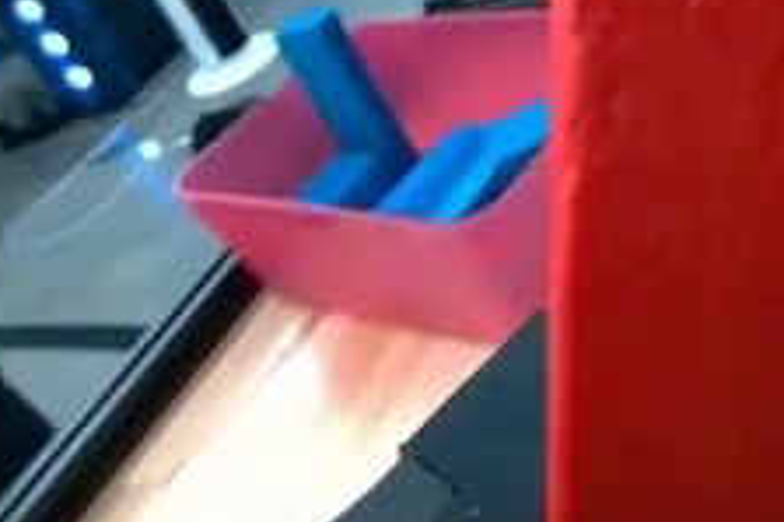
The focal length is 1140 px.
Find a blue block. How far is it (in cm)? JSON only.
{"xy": [313, 40], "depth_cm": 48.3}
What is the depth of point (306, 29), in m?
0.481
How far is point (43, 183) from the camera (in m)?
3.175
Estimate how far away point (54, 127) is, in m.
3.517
